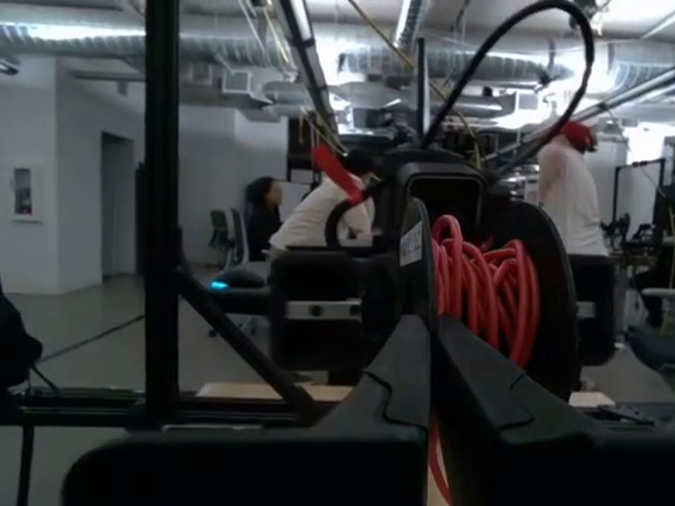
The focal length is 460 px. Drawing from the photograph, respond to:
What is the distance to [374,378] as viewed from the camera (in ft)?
0.233

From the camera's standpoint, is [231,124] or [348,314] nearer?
[348,314]

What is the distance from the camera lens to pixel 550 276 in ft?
0.400

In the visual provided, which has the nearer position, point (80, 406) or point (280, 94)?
point (80, 406)

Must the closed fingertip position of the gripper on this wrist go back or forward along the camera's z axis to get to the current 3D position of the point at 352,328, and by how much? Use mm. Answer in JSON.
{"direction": "forward", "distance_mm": 135}

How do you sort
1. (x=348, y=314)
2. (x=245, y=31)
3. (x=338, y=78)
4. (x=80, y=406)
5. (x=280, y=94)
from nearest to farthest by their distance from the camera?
(x=348, y=314) → (x=80, y=406) → (x=245, y=31) → (x=338, y=78) → (x=280, y=94)

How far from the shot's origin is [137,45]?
178.81 inches

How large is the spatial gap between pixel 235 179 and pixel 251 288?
491.4 centimetres

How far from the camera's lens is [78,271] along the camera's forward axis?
5.403 meters

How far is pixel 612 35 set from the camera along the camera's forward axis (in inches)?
164.27

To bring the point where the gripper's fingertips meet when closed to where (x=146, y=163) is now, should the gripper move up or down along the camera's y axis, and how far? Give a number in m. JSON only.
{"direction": "up", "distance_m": 0.141}

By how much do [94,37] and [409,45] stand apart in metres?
2.959

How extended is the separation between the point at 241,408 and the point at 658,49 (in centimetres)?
517.0

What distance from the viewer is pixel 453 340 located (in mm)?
86

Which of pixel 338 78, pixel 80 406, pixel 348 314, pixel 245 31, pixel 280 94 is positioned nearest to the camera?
pixel 348 314

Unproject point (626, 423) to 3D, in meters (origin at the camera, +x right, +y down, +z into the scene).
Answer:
(0.438, 0.260, 0.644)

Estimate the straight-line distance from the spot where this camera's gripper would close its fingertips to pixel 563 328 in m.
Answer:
0.038

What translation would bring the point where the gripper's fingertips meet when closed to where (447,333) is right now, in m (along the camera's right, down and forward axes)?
(0.000, -0.003, -0.018)

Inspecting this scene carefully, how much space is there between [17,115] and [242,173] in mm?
2302

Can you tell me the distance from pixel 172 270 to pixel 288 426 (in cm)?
27.8

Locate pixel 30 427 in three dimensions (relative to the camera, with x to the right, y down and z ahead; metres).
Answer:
(-0.461, 0.265, 0.733)

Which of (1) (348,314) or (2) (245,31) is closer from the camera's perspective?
(1) (348,314)

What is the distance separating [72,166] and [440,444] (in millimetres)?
6046

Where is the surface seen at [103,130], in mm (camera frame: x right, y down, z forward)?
(-2755, -1458, 5702)

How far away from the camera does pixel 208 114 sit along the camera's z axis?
5.768 meters

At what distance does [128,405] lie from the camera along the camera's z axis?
2.359ft

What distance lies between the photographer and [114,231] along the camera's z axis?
19.741ft
